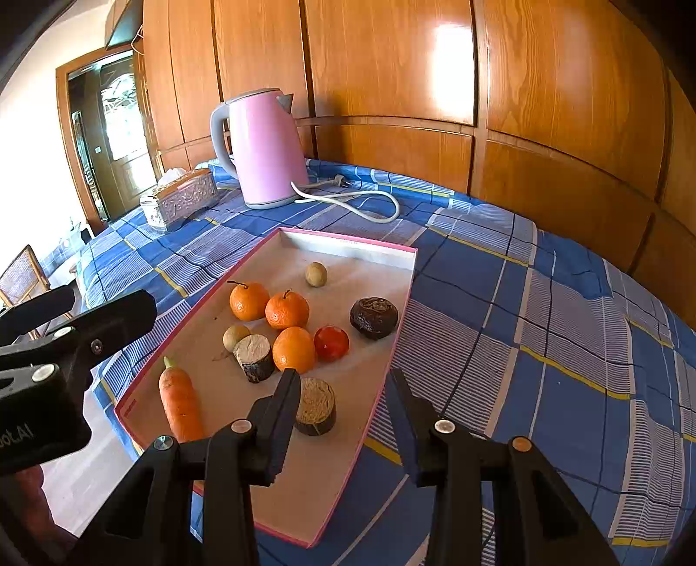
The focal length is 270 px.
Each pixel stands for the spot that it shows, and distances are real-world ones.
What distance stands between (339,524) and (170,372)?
0.168 meters

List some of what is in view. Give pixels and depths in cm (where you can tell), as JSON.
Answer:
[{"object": "silver tissue box", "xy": [181, 200], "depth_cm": 48.7}, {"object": "pink-rimmed tray", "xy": [394, 335]}, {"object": "pink kettle", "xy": [261, 148], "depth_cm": 42.1}, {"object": "dark round fruit", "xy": [374, 317], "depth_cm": 23.0}, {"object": "carrot", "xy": [181, 403], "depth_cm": 16.2}, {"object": "red tomato", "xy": [332, 343], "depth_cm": 21.3}]

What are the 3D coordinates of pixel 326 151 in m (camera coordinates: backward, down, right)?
(-0.572, -0.367, -0.037)

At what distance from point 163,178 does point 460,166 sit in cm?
63.6

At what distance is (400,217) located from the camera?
41.3 cm

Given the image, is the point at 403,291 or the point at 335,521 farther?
the point at 403,291

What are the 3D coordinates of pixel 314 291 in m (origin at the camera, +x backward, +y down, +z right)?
(-0.290, -0.013, -0.030)

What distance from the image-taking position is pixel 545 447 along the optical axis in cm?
14.5

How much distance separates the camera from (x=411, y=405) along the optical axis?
0.088 m

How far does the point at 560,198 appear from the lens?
1.097 ft

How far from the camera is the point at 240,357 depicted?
198mm

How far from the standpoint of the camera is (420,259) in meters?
0.334

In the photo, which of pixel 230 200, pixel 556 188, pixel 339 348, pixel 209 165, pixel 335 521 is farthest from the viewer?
pixel 209 165

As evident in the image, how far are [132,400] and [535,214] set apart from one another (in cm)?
63.7

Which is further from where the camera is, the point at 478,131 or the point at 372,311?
the point at 478,131

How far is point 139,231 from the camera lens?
540mm

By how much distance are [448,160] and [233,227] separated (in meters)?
0.427

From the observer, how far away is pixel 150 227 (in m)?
0.545
